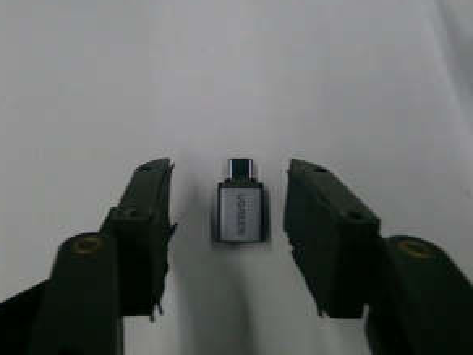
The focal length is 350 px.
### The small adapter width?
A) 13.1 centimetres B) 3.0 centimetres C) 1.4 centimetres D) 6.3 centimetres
C)

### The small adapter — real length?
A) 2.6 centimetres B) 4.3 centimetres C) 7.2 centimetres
A)

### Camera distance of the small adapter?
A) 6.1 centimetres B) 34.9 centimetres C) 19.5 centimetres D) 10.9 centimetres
D)

